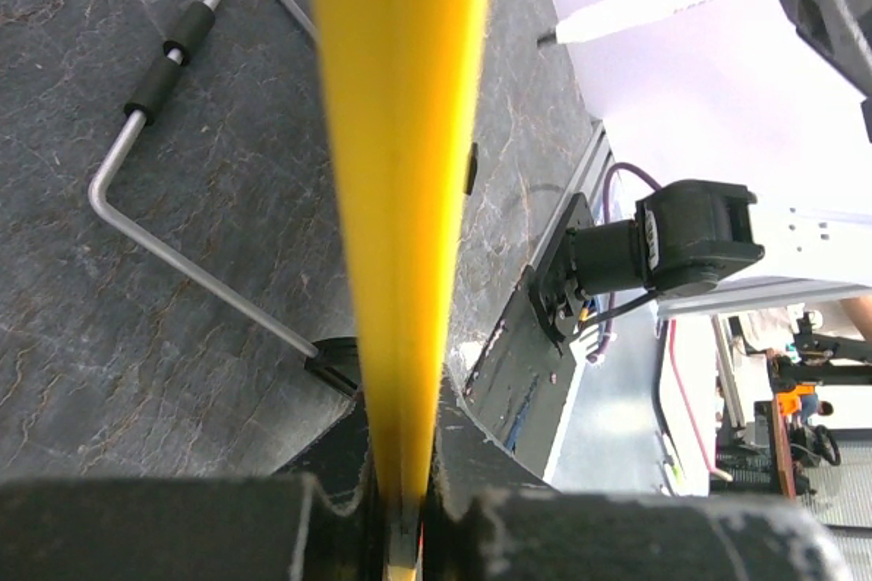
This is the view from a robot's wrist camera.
<question>distance from camera to the marker at (656, 0)?</question>
<answer>180 millimeters</answer>
<question>Where does the marker at (656, 0) sit, left or right, with respect to the gripper?</question>
<answer>right</answer>
<question>Is the yellow strip at a distance of less than 200 millimeters from the tips of the gripper fingers?</question>
<answer>yes</answer>
